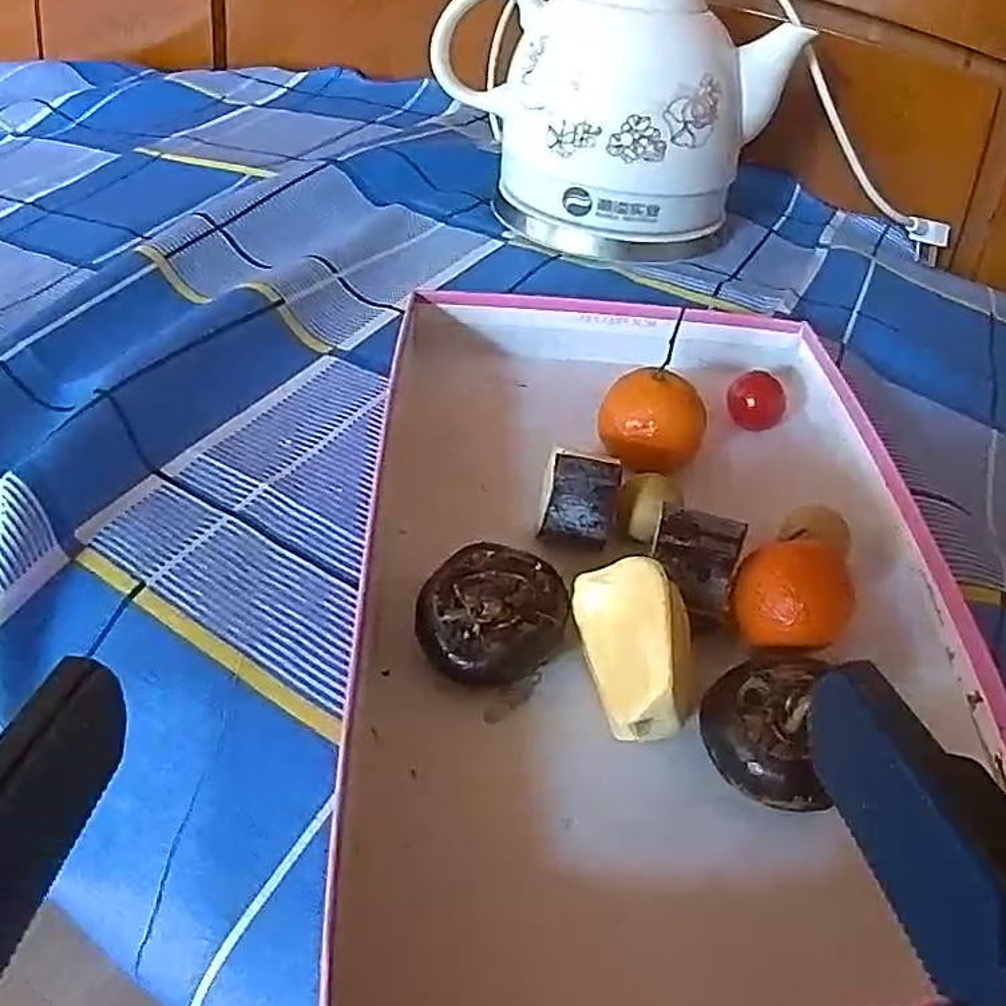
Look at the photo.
Q: Guess how far the white flowered kettle at (630, 102) is from the lens. [millimetres] Answer in a sentence.
A: That's 419 mm.
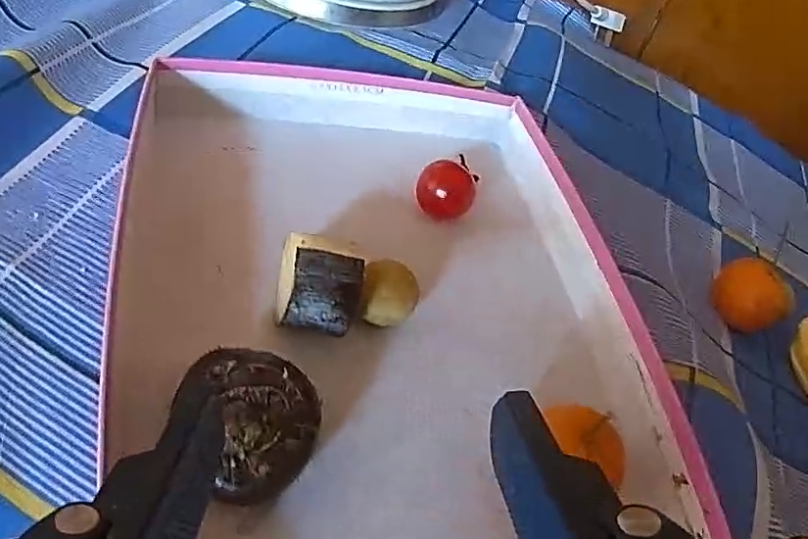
Q: Guess how far the red tomato at (444, 190) is from the lens. [millimetres] Answer in a sentence.
A: That's 252 mm.
